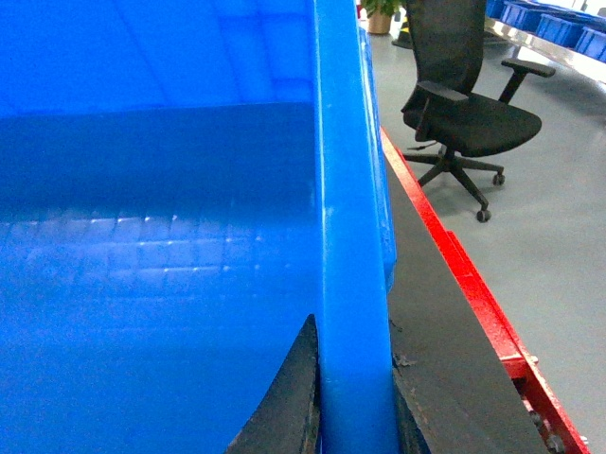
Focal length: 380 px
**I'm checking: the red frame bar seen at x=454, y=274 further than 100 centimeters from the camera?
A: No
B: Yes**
A: No

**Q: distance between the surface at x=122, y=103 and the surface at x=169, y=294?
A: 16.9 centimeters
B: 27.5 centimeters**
A: 16.9 centimeters

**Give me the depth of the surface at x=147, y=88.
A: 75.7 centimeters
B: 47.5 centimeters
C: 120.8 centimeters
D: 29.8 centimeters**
D: 29.8 centimeters

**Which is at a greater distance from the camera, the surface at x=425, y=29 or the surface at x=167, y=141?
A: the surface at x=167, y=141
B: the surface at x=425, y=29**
B: the surface at x=425, y=29

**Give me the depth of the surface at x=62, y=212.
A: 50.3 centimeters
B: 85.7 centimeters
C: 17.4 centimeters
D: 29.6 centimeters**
D: 29.6 centimeters

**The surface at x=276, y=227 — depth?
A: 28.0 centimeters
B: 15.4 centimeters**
A: 28.0 centimeters

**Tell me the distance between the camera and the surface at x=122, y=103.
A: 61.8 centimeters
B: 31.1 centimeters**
B: 31.1 centimeters

